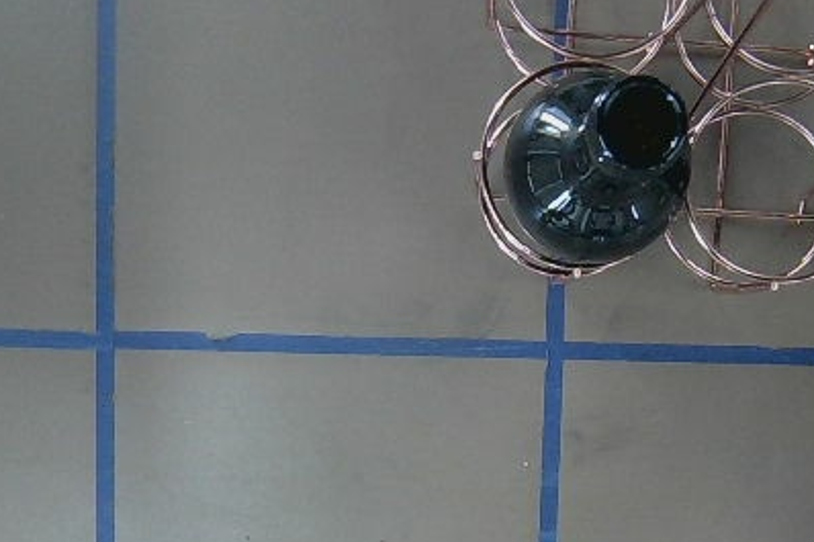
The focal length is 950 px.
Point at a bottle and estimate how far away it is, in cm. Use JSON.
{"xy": [600, 142], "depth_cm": 26.2}
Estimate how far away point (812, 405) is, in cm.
52.6
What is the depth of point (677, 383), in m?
0.523
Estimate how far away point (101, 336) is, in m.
0.512
